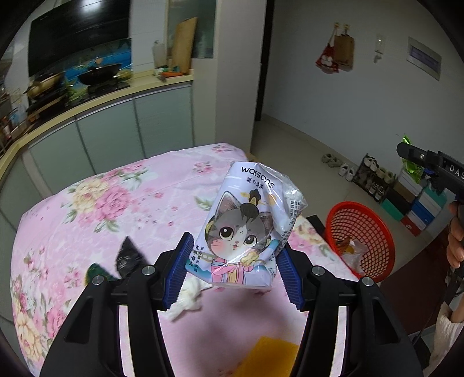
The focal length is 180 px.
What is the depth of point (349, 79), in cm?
123.5
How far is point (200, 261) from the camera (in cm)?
9.1
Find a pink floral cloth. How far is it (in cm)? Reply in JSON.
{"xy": [158, 198], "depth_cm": 31.4}
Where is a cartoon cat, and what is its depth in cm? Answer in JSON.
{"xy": [237, 233], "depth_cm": 9.3}
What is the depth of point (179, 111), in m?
1.047
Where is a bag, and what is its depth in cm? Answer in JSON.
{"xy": [257, 207], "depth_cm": 9.3}
